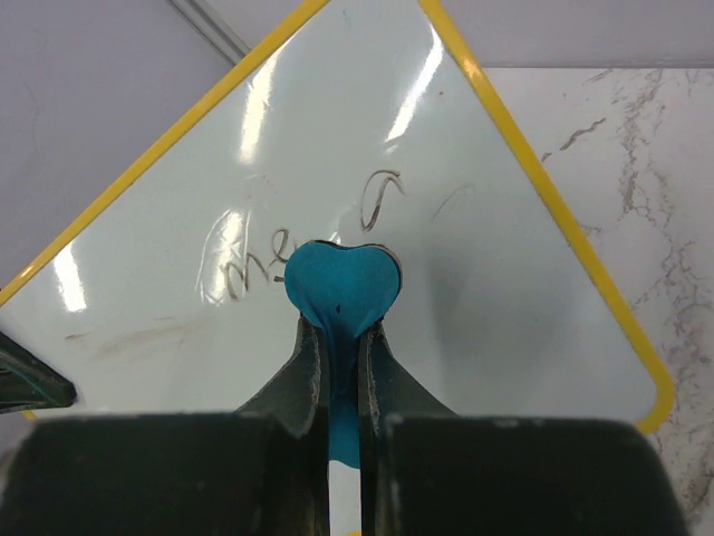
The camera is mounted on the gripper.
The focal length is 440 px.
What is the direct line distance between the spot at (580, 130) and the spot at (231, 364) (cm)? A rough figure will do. 26 centimetres
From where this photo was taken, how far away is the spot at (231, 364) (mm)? 213 millimetres
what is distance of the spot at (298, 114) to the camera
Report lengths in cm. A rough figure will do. 17 centimetres
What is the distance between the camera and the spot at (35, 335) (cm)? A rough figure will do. 23 centimetres
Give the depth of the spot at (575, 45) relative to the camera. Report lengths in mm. 297 millimetres
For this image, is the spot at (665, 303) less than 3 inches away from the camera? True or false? false
